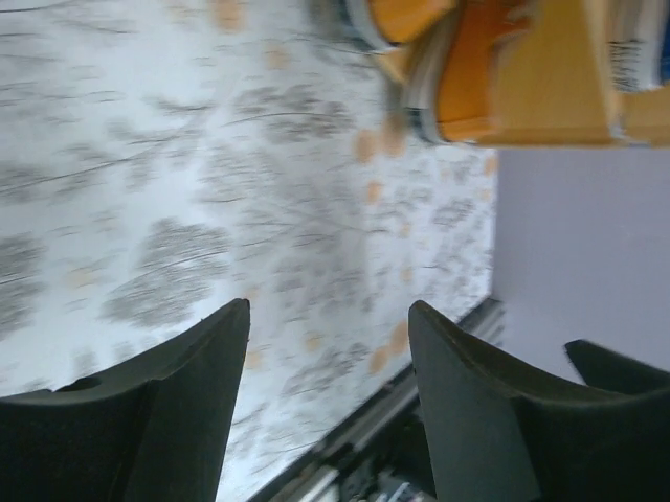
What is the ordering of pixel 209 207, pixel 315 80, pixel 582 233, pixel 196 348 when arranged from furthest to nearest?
pixel 582 233, pixel 315 80, pixel 209 207, pixel 196 348

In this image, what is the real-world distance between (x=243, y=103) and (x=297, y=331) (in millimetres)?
162

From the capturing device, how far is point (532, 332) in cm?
64.3

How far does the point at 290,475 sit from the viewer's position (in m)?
0.349

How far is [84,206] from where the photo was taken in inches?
7.25

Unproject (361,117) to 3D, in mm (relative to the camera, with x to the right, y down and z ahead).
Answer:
(19, -109, 318)

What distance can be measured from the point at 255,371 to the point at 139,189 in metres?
0.144

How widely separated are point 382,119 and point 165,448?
0.310 meters

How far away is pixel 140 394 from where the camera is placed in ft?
0.223

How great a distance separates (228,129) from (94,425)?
0.674ft

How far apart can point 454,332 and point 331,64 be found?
23.8cm

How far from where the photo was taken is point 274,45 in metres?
0.246

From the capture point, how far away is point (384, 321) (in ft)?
1.293

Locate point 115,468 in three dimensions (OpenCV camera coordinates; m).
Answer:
(-0.034, 0.032, 0.062)

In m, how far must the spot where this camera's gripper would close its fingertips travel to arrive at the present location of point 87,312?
0.124

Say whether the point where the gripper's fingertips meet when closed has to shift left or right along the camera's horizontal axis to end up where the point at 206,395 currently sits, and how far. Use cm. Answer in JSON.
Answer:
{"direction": "left", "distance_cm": 2.9}

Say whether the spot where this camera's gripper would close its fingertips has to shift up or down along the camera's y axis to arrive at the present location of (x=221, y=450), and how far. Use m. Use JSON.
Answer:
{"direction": "down", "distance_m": 0.036}

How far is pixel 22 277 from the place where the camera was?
17.1cm

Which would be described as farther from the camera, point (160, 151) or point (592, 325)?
point (592, 325)

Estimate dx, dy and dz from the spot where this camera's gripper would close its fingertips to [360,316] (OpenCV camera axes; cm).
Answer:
(2.4, 3.4, 21.3)

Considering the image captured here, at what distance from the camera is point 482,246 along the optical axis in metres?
0.550

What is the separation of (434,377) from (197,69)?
19.4 centimetres

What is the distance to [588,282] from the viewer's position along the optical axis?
56.2 cm

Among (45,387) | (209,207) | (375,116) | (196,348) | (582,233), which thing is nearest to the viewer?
(196,348)

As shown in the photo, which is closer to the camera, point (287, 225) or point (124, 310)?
point (124, 310)

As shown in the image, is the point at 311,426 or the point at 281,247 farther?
the point at 311,426

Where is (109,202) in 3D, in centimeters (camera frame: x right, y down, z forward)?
(-10.8, -2.6, 19.2)
